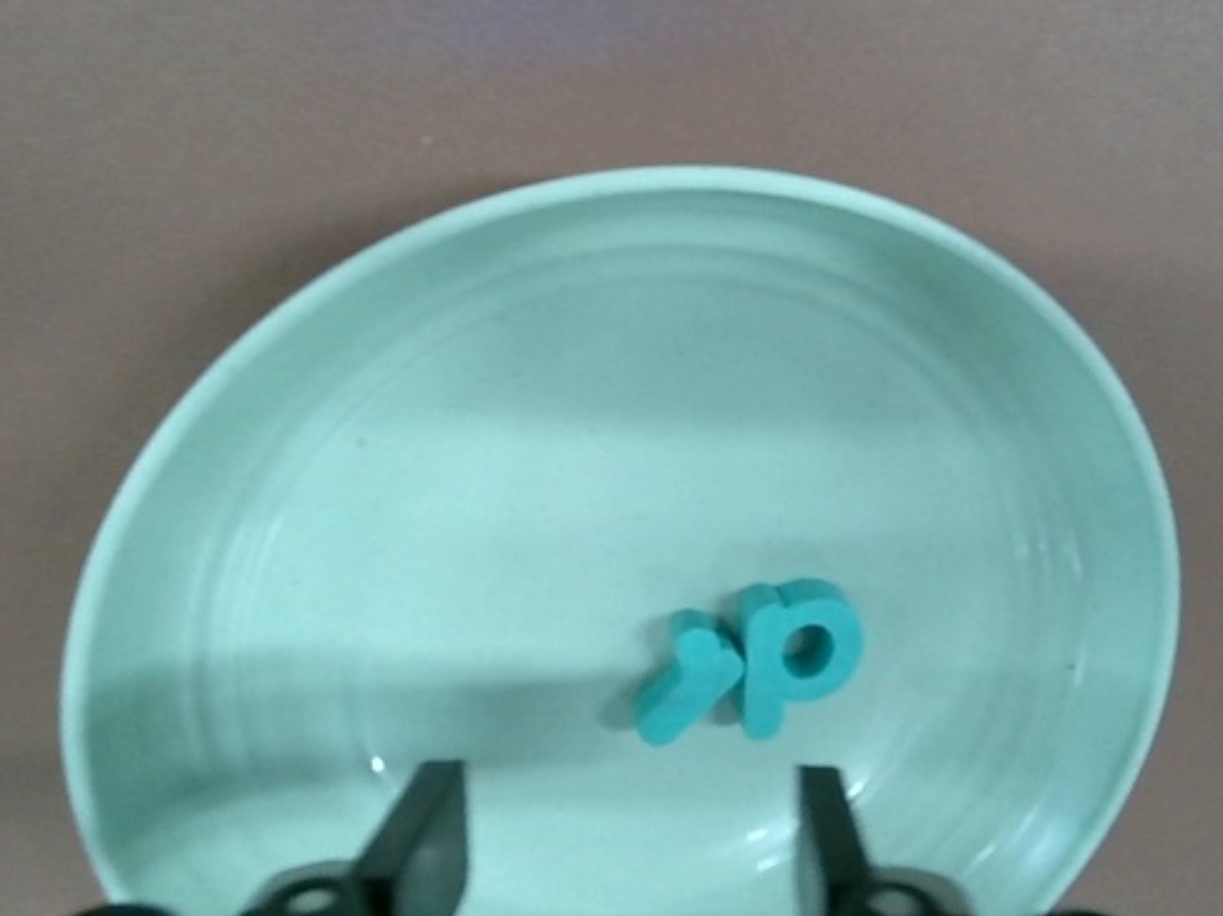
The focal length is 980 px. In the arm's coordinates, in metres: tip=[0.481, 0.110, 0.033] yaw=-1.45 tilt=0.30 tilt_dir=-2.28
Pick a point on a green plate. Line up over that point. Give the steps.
Green plate: pixel (393, 406)
Where the gripper would land: (608, 700)
Offset right in the picture ≈ -0.034 m
Offset up in the picture ≈ 0.065 m
Picture right, in the arm's axes = (cos(yaw), sin(yaw)) = (cos(-1.45), sin(-1.45)) = (0.121, -0.993)
Picture up, in the arm's axes = (-sin(yaw), cos(yaw)) = (0.993, 0.121)
Move = offset right × picture right + offset up × picture up = -0.034 × (0.121, -0.993) + 0.065 × (0.993, 0.121) = (0.060, 0.042) m
New position = tip + move = (0.481, 0.110) + (0.060, 0.042) = (0.541, 0.152) m
Distance to move = √(0.060² + 0.042²) = 0.073 m
Lined up already (within 0.02 m)? 0.073 ≥ 0.02, so no
